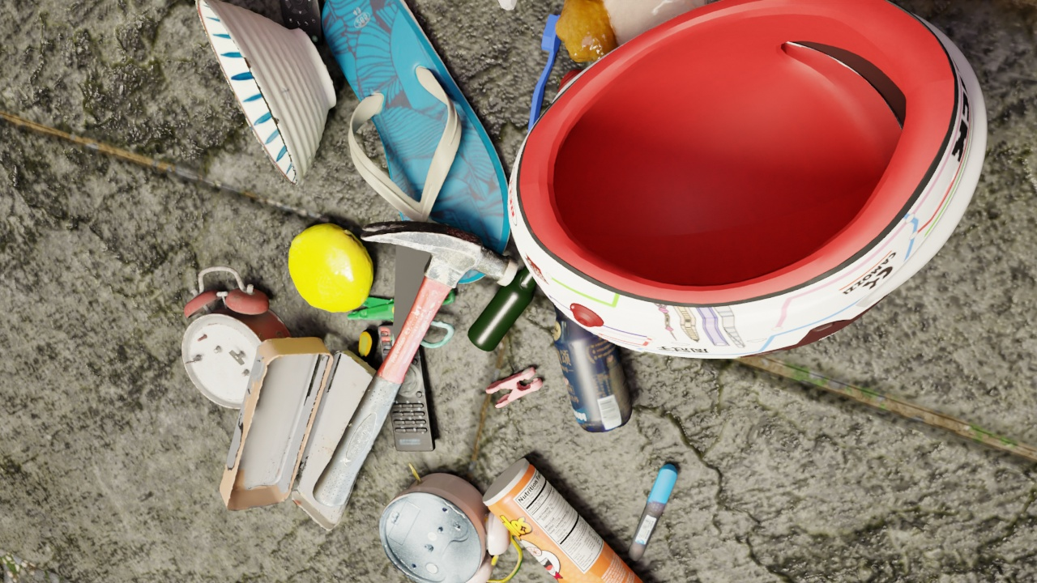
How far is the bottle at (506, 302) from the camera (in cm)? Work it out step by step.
Edge pixels: (530, 275), (475, 346)
True size parallel to the image plane ≈ 8.6 cm
Size in pixels = √((530 − 475)² + (346 − 275)²) = 90 px
Focal length ≈ 740 px
Depth = focal length × true size ÷ size in pixels = 740 × 8.6 ÷ 90 = 70.7 cm
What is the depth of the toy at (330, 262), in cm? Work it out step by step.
Edge pixels: (330, 223), (330, 312)
True size parallel to the image plane ≈ 9.0 cm
Size in pixels = 312 − 223 = 89 px
Depth = focal length × true size ÷ size in pixels = 740 × 9.0 ÷ 89 = 74.8 cm
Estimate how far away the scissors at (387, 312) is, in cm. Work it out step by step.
Edge pixels: (351, 311), (452, 302)
True size parallel to the image plane ≈ 10.3 cm
Size in pixels = √((452 − 351)² + (311 − 302)²) = 101 px
Depth = focal length × true size ÷ size in pixels = 740 × 10.3 ÷ 101 = 75.5 cm
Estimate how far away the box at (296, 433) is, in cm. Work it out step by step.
Edge pixels: (315, 337), (276, 504)
True size parallel to the image plane ≈ 18.2 cm
Size in pixels = √((315 − 276)² + (504 − 337)²) = 171 px
Depth = focal length × true size ÷ size in pixels = 740 × 18.2 ÷ 171 = 78.8 cm
